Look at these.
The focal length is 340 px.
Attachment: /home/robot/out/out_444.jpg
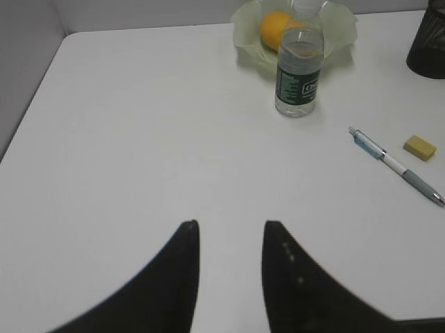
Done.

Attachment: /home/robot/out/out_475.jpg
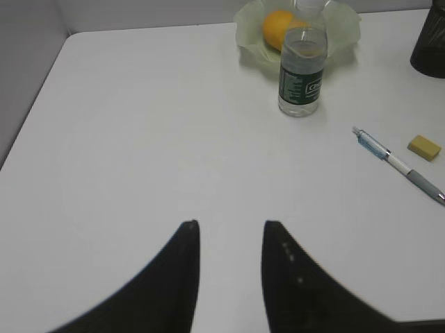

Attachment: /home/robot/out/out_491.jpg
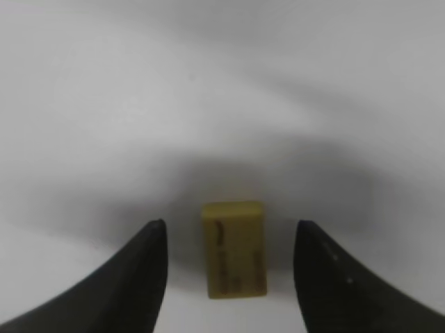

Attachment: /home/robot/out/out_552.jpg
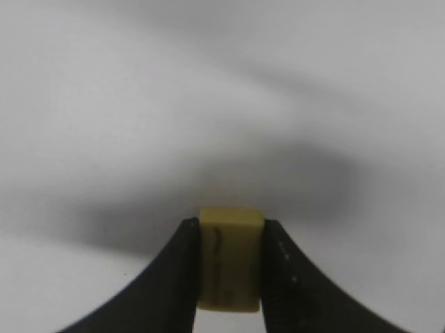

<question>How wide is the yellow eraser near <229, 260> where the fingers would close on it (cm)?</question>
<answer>1.8 cm</answer>
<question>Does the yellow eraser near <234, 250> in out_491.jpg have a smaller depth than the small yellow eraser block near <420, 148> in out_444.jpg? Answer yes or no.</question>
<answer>yes</answer>
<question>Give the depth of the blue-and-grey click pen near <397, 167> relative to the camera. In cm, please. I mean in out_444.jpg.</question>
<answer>42.5 cm</answer>
